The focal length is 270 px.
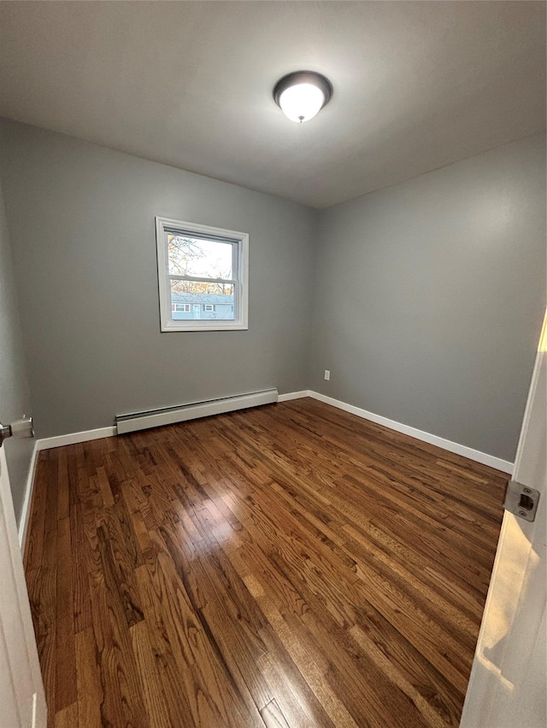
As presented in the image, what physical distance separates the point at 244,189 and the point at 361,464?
302 centimetres

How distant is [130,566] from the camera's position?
130 cm

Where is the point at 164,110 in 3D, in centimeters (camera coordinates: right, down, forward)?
(-72, -168, 179)

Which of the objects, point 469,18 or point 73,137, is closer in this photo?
point 469,18

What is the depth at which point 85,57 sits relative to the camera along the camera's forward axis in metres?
1.43

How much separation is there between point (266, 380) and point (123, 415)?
1.66m

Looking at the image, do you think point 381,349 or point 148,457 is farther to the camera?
point 381,349

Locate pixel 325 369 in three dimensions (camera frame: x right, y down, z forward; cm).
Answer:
(70, 8, 367)

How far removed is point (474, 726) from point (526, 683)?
0.30 metres

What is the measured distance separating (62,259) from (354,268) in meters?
2.84

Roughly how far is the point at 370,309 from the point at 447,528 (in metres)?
2.15

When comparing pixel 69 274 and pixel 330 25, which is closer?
pixel 330 25

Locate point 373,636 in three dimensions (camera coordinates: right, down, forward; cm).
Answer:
(39, 106, 105)

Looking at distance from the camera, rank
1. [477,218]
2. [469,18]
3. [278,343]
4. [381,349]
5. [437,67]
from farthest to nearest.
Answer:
[278,343] → [381,349] → [477,218] → [437,67] → [469,18]

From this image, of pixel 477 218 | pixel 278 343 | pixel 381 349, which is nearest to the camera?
pixel 477 218

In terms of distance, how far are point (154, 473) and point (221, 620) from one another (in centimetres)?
119

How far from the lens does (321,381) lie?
3742 mm

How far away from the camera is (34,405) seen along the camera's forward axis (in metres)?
2.21

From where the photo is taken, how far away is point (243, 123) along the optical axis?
1898mm

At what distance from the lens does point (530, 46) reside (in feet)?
4.23

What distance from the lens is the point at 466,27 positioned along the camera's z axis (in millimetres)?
1217

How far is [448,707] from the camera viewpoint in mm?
860

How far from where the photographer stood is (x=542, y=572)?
17.2 inches
